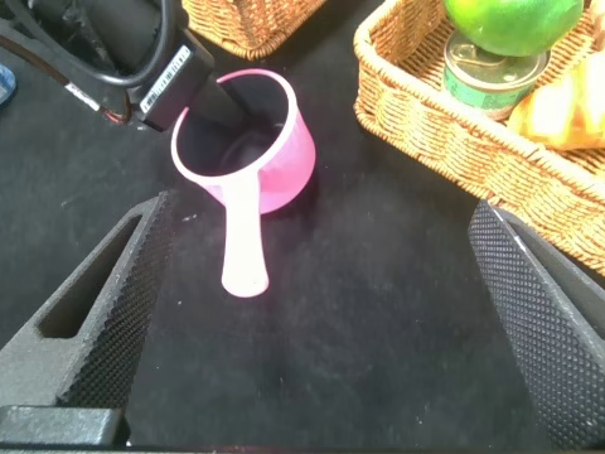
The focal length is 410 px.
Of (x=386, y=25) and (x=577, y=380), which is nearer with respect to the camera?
(x=577, y=380)

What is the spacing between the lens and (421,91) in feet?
0.791

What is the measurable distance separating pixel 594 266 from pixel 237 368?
228mm

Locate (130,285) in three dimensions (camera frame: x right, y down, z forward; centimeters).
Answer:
(-4.1, 1.4, 9.5)

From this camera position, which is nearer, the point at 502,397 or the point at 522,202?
the point at 502,397

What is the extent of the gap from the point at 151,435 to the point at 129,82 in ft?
0.675

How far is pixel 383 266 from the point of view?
272mm

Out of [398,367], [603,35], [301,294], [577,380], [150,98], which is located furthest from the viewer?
[603,35]

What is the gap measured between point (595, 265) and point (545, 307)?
0.684ft

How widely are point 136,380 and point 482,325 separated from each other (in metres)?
0.219

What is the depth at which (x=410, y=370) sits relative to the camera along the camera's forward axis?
9.60 inches

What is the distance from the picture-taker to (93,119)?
350mm

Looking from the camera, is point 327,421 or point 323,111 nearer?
point 327,421

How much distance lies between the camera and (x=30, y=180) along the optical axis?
0.332 m

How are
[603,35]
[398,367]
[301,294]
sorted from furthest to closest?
[603,35], [301,294], [398,367]

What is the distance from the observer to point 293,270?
276mm

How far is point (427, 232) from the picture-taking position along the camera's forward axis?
0.278 m

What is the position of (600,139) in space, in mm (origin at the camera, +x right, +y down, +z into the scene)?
(179, -53, 249)

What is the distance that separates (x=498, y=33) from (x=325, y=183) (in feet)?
0.461

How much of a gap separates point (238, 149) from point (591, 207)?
0.223m

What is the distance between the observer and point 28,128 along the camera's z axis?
356mm

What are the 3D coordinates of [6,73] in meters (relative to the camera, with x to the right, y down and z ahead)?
(-0.274, -0.142, 0.369)

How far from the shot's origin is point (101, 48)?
214 millimetres
